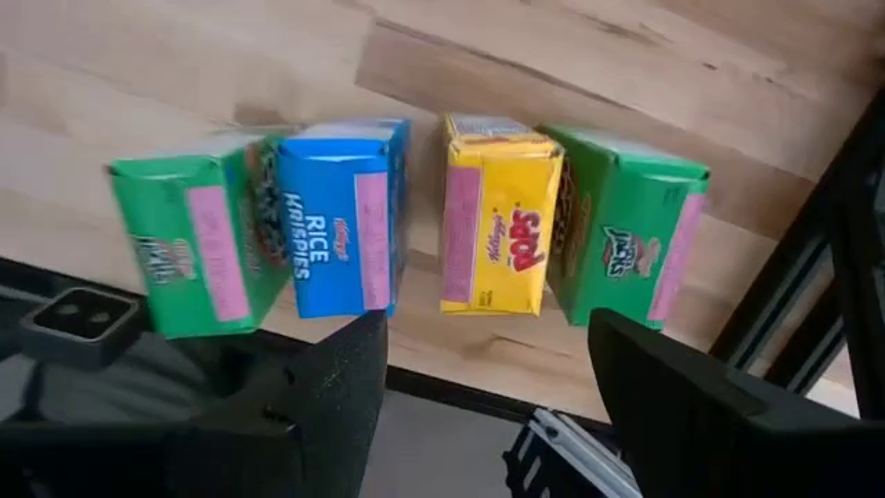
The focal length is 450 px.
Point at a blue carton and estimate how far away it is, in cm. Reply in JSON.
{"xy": [342, 158], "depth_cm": 16.0}
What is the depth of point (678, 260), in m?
0.178
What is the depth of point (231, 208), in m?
0.171
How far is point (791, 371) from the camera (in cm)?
32.9
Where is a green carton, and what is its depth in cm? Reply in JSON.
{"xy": [631, 187], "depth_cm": 16.5}
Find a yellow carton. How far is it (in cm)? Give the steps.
Location: (505, 159)
Endpoints: (445, 213), (553, 215)
Apparent size = sqrt((553 - 445)**2 + (215 - 213)**2) = 108 px
Real size ~ 4.1 cm
Depth = focal length * real size / apparent size = 450 * 4.1 / 108 = 17.1 cm
